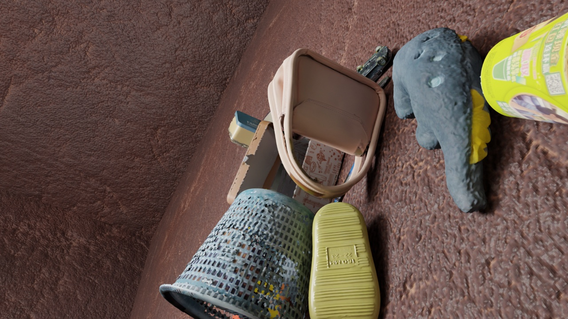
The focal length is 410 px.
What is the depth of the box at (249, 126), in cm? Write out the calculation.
Edge pixels: (231, 121), (271, 121)
Physical span ≈ 10.2 cm
Span in the image = 271 - 231 = 40 px
Distance = focal length · physical span / span in the image = 410 · 10.2 / 40 = 104.5 cm
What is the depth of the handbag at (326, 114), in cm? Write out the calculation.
Edge pixels: (320, 55), (320, 198)
Physical span ≈ 23.4 cm
Span in the image = 198 - 55 = 143 px
Distance = focal length · physical span / span in the image = 410 · 23.4 / 143 = 67.1 cm
